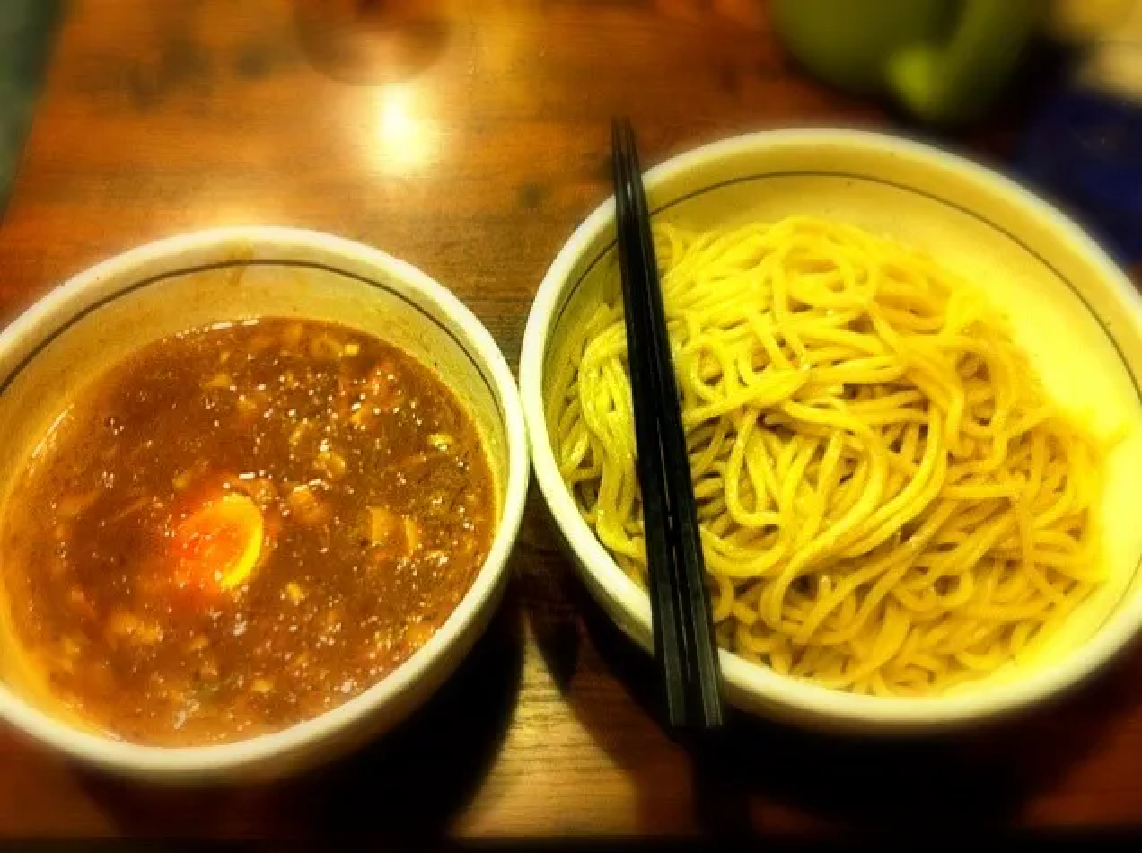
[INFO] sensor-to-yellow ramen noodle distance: 62.9 cm
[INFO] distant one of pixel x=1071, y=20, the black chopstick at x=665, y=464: Pixel x=1071, y=20
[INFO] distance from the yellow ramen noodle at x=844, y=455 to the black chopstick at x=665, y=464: 7.7 cm
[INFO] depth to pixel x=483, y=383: 60.9 cm
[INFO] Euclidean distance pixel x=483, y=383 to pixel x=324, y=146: 21.0 cm
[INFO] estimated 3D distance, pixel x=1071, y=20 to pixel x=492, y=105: 24.6 cm
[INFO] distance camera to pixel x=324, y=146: 77.4 cm
